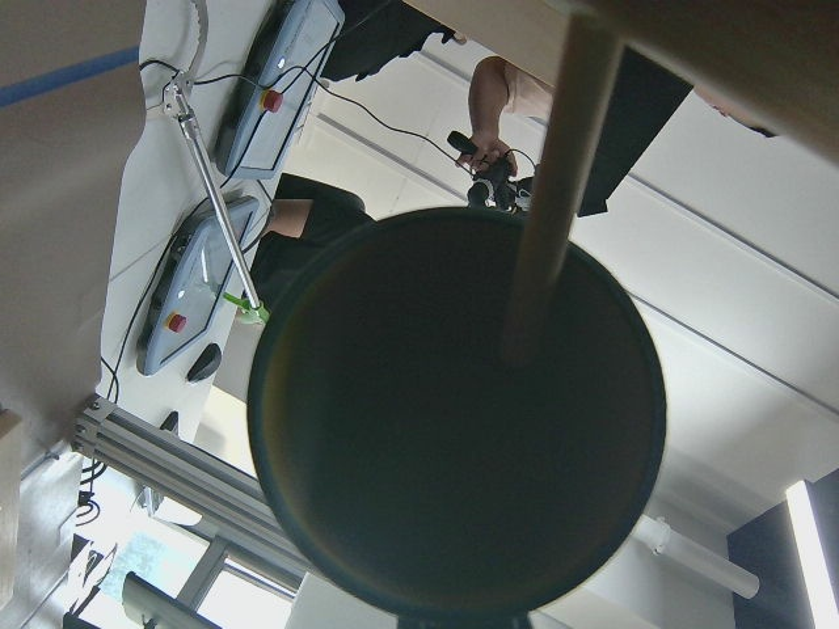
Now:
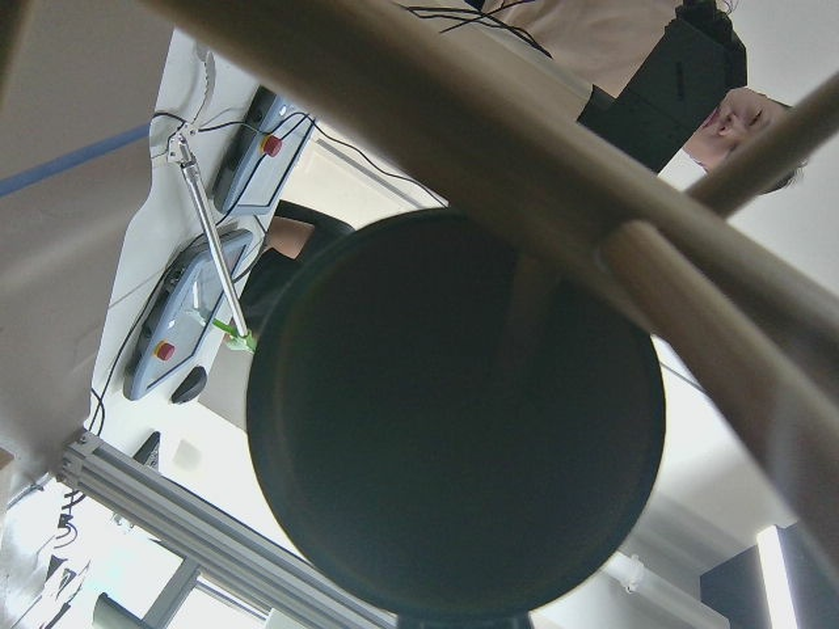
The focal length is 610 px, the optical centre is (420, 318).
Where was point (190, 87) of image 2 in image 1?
[182, 32]
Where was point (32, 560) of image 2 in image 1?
[54, 535]
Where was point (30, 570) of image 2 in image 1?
[53, 546]
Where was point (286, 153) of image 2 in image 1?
[288, 110]
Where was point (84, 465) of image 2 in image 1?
[99, 431]
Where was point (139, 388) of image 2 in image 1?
[153, 362]
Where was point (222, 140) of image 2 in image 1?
[220, 95]
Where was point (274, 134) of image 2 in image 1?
[274, 88]
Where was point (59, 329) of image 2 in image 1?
[59, 280]
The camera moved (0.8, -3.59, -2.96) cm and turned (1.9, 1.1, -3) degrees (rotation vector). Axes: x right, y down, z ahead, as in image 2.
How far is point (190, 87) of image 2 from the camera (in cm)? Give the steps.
Same point in image 1: (182, 32)
Lens distortion: small
Corrected for the turn = (182, 32) rotated by (-1.9, -1.1, 3) degrees = (187, 42)
Parallax in y = 42 - 87 = -45 px
Pixels from centre = 42 - 318 = -276 px
Depth = (focal length × move down - pixels from centre × move ahead) / parallax = (610 × (-3.59) - (-276) × (-2.96)) / (-45) = (-2189.9 - 816.96) / (-45) = -3006.86 / (-45) = 66.8 cm
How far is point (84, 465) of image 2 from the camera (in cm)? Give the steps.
Same point in image 1: (99, 431)
Lens distortion: small
Corrected for the turn = (99, 431) rotated by (-1.9, -1.1, 3) degrees = (76, 436)
Parallax in y = 436 - 465 = -29 px
Pixels from centre = 436 - 318 = 118 px
Depth = (focal length × move down - pixels from centre × move ahead) / parallax = (610 × (-3.59) - 118 × (-2.96)) / (-29) = (-2189.9 - (-349.28)) / (-29) = -1840.62 / (-29) = 63.5 cm
